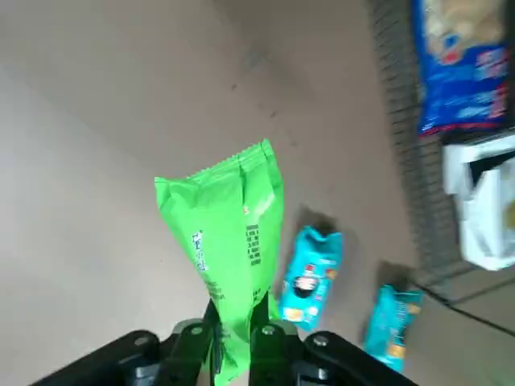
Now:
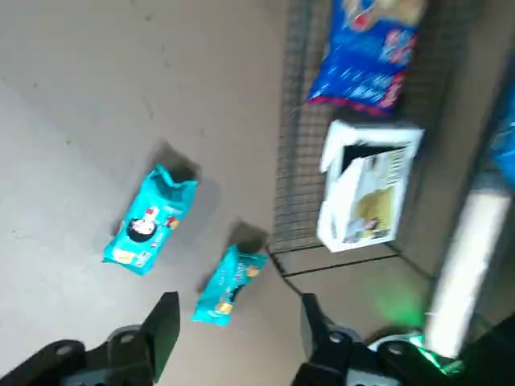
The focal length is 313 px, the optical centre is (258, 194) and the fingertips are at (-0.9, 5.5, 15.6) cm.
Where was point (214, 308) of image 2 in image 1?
[385, 354]
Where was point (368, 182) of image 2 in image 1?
[506, 190]
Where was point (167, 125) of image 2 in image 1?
[303, 190]
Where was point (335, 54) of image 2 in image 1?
[435, 89]
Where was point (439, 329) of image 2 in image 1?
out of view
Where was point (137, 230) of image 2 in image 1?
[301, 287]
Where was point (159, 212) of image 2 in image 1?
[317, 266]
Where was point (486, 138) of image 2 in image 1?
out of view
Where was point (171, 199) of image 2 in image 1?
[324, 252]
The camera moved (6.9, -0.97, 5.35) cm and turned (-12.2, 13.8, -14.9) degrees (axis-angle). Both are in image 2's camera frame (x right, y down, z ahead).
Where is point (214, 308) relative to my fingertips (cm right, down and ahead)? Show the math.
Same point in image 1: (385, 354)
Lens distortion: small
With the camera's turn undone = (385, 354) rotated by (12.2, -13.8, 14.9) degrees = (267, 286)
Disparity in x = 267 - 214 = 53 px
Pixels from centre = 267 - 258 = 9 px
Depth = (focal length * move right - pixels from centre * move ahead) / disparity = (313 * 6.9 - 9 * 5.35) / 53 = (2159.7 - 48.15) / 53 = 2111.55 / 53 = 39.8 cm
Right of the camera = (x - centre x) * depth / focal length = (214 - 258) * 39.8 / 313 = -5.6 cm
Down from the camera = (y - centre y) * depth / focal length = (308 - 194) * 39.8 / 313 = 14.5 cm
Offset = (right, down, depth) - fingertips = (-5.6, 14.5, 39.8) - (-0.9, 5.5, 15.6) = (-4.7, 9.0, 24.2) cm
Between the fingers? no
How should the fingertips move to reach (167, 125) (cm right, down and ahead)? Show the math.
Same point in image 1: (303, 190)
Lens distortion: small
With the camera's turn undone = (303, 190) rotated by (12.2, -13.8, 14.9) degrees = (236, 125)
Disparity in x = 236 - 167 = 69 px
Pixels from centre = 236 - 258 = -22 px
Depth = (focal length * move right - pixels from centre * move ahead) / disparity = (313 * 6.9 - (-22) * 5.35) / 69 = (2159.7 - (-117.7)) / 69 = 2277.4 / 69 = 33.0 cm
Right of the camera = (x - centre x) * depth / focal length = (167 - 258) * 33.0 / 313 = -9.6 cm
Down from the camera = (y - centre y) * depth / focal length = (125 - 194) * 33.0 / 313 = -7.3 cm
Offset = (right, down, depth) - fingertips = (-9.6, -7.3, 33.0) - (-0.9, 5.5, 15.6) = (-8.7, -12.8, 17.4) cm
Between the fingers? no
